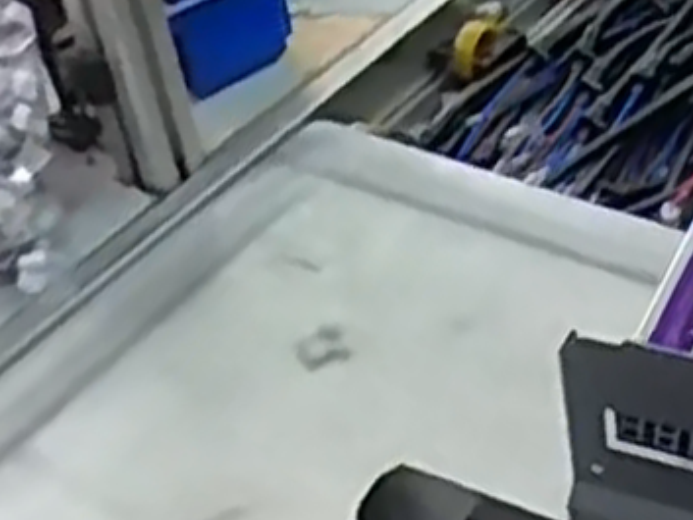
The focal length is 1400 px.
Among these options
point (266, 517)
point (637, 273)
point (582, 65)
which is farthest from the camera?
point (582, 65)

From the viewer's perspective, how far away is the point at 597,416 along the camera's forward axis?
1.554 feet

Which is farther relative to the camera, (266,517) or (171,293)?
(171,293)

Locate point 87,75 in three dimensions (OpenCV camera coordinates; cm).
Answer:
(-14.7, -10.7, 84.3)

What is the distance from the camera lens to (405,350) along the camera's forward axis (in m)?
0.769

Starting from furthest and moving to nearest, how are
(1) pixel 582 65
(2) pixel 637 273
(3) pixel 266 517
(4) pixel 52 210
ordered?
(1) pixel 582 65
(4) pixel 52 210
(2) pixel 637 273
(3) pixel 266 517

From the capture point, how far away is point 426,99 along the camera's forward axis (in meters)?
1.015

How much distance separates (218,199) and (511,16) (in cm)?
33.1

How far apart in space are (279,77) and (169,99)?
123mm

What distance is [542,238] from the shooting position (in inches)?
31.36

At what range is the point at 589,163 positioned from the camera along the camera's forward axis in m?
0.904

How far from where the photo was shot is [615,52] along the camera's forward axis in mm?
1045

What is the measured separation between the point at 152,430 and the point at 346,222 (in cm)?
17.7

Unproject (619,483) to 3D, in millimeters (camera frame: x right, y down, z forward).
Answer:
(94, 78, 486)

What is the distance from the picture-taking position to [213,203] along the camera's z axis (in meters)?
0.853

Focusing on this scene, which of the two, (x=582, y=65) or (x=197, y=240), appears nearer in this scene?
(x=197, y=240)

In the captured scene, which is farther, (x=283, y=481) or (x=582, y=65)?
(x=582, y=65)

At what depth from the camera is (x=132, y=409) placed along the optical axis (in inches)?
29.15

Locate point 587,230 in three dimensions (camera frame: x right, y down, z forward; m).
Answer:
(0.137, -0.016, 0.796)

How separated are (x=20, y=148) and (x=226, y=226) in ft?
0.392

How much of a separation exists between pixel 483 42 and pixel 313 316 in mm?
312

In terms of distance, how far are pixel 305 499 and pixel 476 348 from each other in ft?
0.420

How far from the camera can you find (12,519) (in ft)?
2.264
